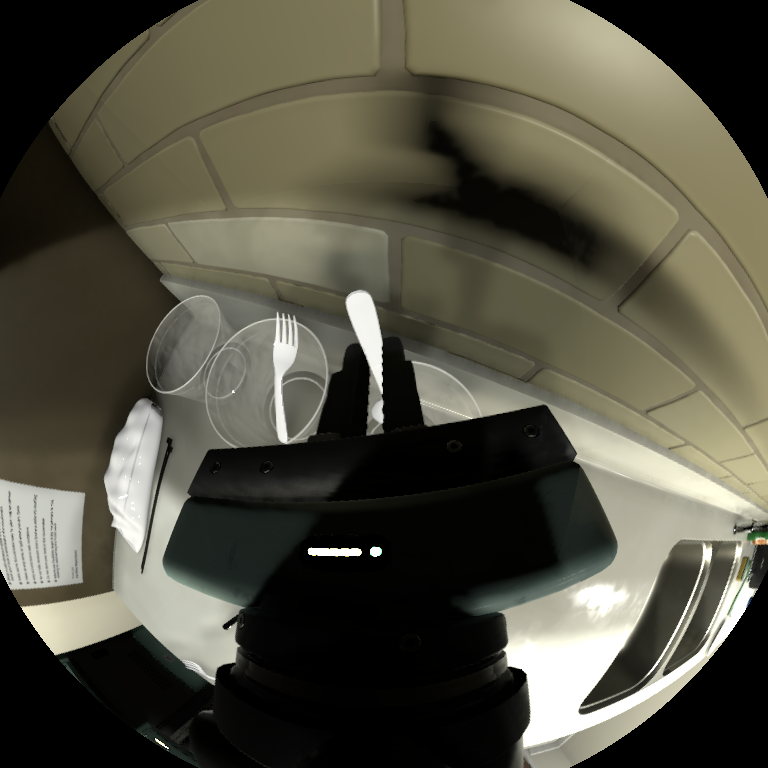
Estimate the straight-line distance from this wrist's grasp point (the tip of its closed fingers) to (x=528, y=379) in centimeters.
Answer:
12.4

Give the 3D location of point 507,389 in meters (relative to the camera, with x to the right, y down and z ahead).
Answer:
(0.097, 0.004, 0.187)

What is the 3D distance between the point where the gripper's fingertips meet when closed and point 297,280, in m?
0.090

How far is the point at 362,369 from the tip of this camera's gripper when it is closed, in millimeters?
25

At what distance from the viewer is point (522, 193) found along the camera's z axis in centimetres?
6.4

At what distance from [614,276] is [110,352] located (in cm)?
49.5

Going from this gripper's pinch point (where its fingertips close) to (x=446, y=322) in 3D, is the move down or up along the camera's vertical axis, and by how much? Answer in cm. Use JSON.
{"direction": "up", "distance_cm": 2.2}

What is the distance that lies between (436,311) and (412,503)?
12.9 centimetres

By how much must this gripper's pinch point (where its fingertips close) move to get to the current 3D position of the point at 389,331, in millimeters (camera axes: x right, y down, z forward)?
(9, -24, 50)

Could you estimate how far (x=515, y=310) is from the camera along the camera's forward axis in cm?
12.3

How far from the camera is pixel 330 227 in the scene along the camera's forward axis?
117 mm

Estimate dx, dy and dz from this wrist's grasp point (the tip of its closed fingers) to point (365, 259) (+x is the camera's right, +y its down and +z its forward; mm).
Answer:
(-6, -53, -18)

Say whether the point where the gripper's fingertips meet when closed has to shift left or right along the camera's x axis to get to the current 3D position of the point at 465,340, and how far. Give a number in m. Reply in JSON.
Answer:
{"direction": "right", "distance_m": 0.061}

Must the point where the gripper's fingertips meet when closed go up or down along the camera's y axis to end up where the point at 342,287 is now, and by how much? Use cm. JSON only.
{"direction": "up", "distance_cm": 4.9}

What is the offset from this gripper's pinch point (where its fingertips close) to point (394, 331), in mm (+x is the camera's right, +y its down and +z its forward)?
(13, -24, 47)

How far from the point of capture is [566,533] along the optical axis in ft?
0.112

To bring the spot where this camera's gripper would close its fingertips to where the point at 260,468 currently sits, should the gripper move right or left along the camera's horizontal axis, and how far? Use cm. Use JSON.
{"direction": "left", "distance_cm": 3.0}

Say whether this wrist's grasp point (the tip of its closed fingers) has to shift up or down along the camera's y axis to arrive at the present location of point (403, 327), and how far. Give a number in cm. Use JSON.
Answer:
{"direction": "up", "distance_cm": 2.4}

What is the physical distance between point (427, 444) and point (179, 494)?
0.382 m

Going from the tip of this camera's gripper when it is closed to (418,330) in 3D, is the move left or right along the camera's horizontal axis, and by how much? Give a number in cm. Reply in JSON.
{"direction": "right", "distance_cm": 3.0}
